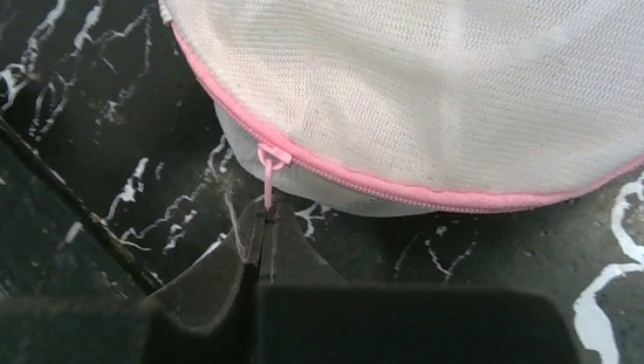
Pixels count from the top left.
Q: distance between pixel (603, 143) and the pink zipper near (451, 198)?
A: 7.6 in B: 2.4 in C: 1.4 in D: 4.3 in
C
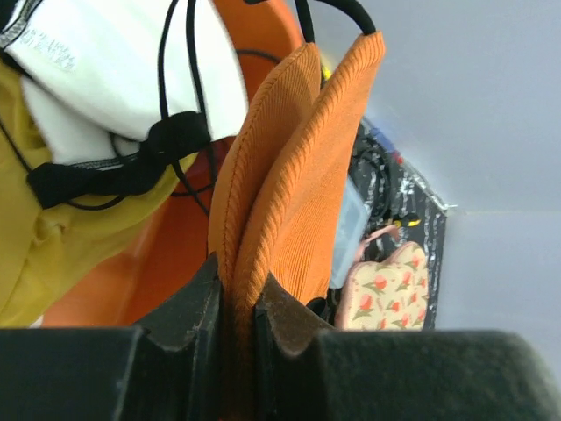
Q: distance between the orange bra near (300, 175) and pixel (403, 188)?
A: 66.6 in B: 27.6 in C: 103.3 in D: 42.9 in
B
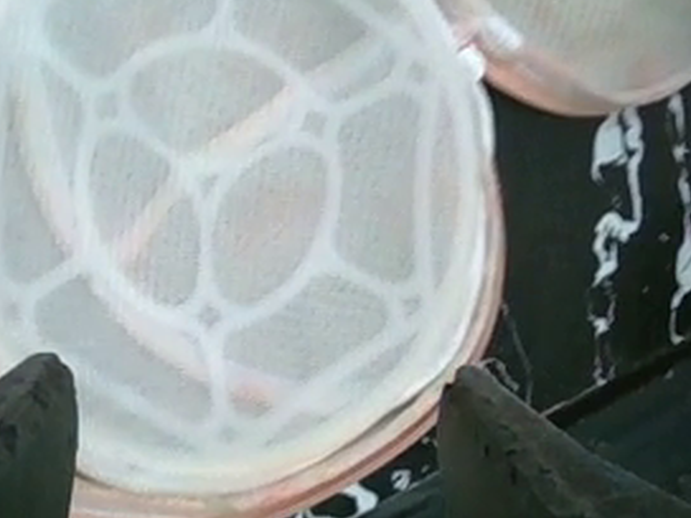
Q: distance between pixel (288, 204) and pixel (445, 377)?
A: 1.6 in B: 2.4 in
B
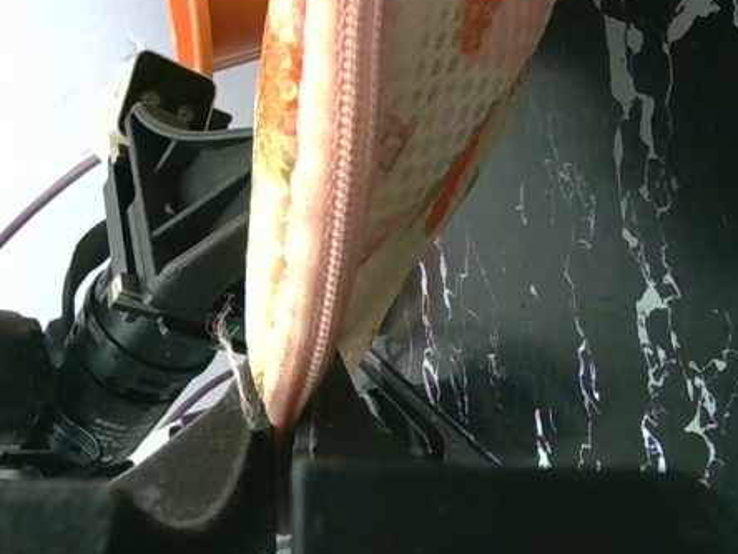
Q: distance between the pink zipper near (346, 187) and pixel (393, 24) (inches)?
0.8 in
